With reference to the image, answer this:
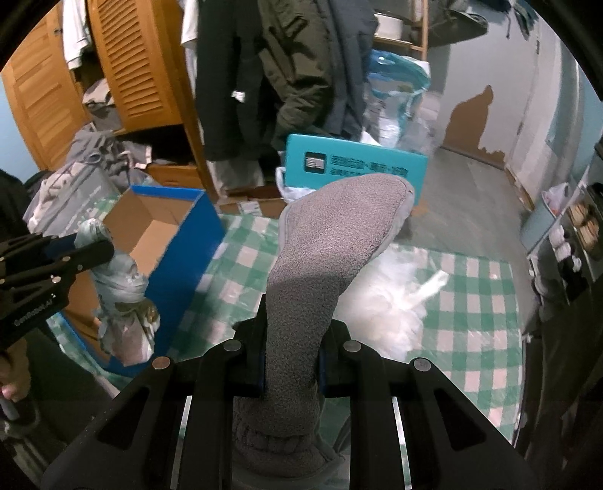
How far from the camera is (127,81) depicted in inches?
22.15

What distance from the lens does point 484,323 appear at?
0.28 meters

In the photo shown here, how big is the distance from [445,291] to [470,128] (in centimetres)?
147.3

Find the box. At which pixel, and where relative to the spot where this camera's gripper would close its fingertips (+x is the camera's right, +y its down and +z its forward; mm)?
(189,234), offset (-155, -51, 195)

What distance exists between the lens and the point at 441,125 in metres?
1.18

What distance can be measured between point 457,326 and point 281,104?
67.6 cm

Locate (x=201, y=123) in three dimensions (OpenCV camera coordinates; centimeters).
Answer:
(-26.9, -36.0, 59.3)

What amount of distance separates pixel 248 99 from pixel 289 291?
60.5 centimetres

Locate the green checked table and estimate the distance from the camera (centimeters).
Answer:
[482,302], 30.7 centimeters

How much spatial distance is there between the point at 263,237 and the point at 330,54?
413 millimetres

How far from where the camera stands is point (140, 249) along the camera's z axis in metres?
0.44

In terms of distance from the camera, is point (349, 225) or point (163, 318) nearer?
point (349, 225)

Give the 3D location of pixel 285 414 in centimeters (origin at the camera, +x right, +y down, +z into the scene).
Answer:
(-0.3, 6.7, 7.3)

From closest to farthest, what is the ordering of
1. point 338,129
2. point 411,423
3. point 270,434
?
point 411,423, point 270,434, point 338,129

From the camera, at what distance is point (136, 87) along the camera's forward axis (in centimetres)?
58.4

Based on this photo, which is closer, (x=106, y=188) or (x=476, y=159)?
(x=106, y=188)

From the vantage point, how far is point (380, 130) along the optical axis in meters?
0.49

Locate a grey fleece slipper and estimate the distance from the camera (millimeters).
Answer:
(332, 241), 105 millimeters

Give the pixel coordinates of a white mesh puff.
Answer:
[400, 298]

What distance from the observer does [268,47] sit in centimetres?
45.4

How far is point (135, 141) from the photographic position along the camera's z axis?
2.965ft
